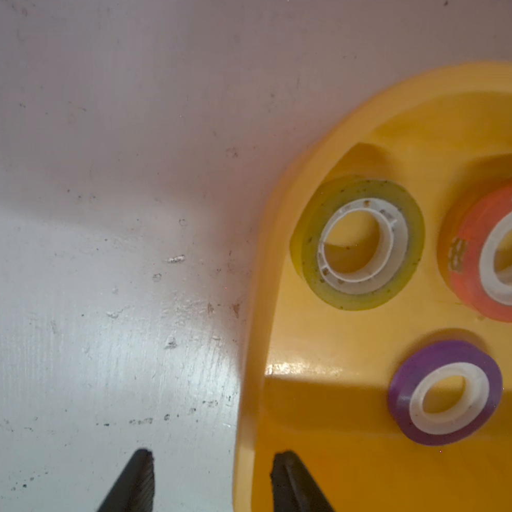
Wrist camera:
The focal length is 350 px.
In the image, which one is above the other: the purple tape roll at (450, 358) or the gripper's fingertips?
the purple tape roll at (450, 358)
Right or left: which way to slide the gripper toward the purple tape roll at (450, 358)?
right
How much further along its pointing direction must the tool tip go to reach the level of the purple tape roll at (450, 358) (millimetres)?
68mm
